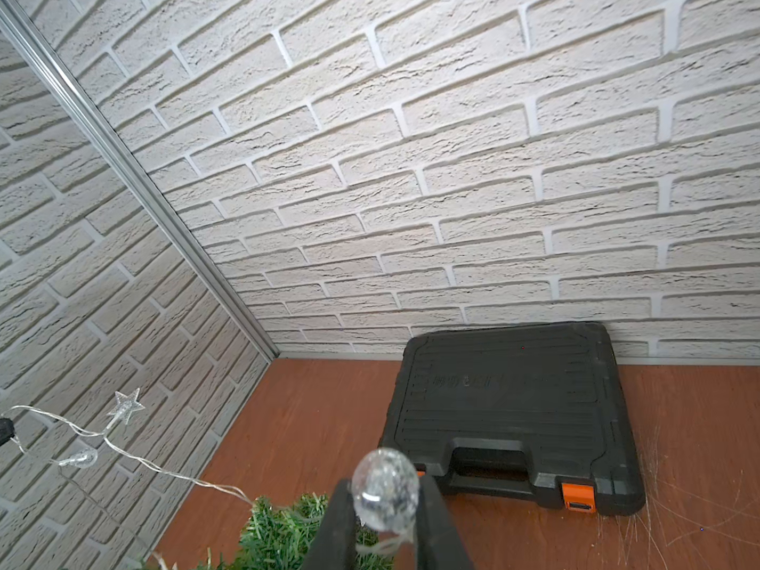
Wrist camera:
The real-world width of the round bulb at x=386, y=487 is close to 2 cm.
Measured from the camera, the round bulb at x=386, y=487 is 9 cm away.
